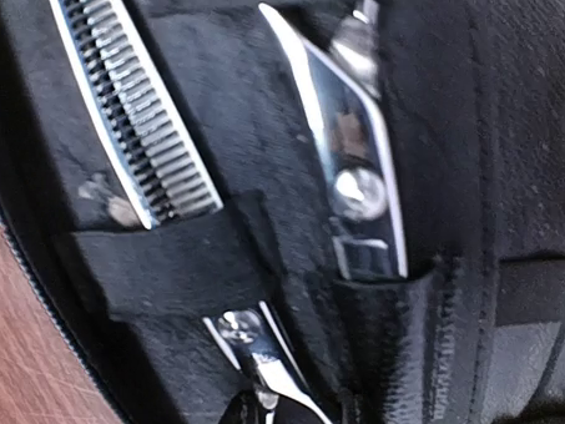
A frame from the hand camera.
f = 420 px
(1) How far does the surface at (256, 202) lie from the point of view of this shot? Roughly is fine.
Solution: About 3 inches.
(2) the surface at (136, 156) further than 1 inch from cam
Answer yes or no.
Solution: Yes.
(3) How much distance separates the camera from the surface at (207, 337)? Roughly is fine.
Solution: About 3 inches.
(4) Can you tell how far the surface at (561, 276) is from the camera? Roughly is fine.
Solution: About 3 inches.
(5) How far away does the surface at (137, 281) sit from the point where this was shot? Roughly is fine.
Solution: About 3 inches.
